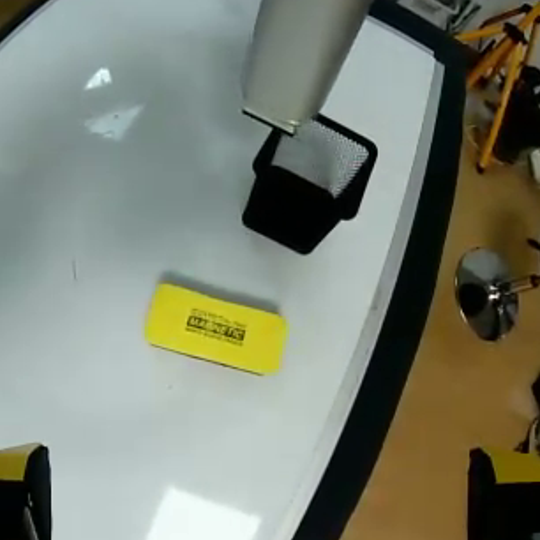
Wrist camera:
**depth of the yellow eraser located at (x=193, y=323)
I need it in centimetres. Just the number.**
28.3

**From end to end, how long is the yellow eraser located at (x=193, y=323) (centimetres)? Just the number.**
10.7

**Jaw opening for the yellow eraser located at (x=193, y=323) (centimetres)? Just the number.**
4.5

